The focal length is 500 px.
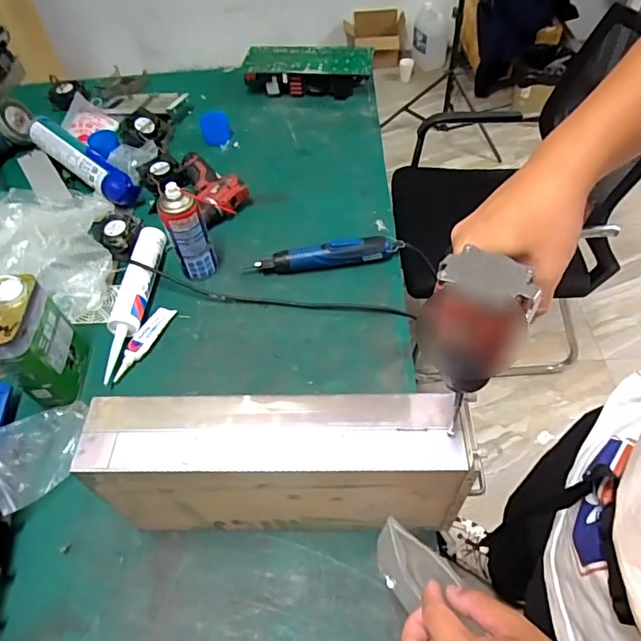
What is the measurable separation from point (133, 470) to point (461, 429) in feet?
1.051

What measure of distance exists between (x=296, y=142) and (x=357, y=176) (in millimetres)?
177

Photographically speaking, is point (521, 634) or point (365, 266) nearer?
point (521, 634)

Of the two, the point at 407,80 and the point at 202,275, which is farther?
the point at 407,80

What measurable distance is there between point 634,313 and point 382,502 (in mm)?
1523

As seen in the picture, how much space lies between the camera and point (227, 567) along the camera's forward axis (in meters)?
0.623

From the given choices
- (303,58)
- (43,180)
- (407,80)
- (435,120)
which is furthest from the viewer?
(407,80)

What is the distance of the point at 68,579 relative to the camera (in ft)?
2.053

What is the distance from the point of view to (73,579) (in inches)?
24.64

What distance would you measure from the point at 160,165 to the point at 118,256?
238mm

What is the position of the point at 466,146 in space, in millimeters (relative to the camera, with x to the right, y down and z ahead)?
(660, -786, 2272)

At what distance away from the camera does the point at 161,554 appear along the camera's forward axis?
25.15 inches

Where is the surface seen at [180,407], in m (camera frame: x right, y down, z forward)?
(-0.146, 0.091, 0.525)

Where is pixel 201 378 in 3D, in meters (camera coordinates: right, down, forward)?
(-0.186, 0.091, 0.788)

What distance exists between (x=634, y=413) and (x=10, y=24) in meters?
2.052

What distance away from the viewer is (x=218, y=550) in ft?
2.093

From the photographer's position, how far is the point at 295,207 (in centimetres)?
102.3

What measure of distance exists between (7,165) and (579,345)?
1.655m

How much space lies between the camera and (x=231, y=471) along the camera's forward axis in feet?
1.596

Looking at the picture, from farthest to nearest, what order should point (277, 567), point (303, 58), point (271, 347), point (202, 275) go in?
point (303, 58)
point (202, 275)
point (271, 347)
point (277, 567)

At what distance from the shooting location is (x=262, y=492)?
0.532 m

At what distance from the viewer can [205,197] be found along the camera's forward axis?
978 millimetres
